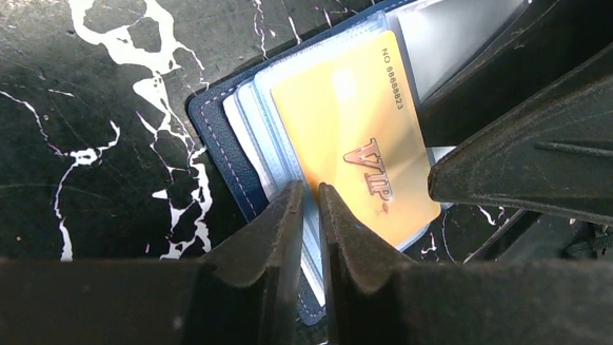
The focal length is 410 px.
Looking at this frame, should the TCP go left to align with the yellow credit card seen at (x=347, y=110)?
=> Nope.
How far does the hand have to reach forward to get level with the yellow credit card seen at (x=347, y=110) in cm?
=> The yellow credit card seen at (x=347, y=110): 2.4 centimeters.
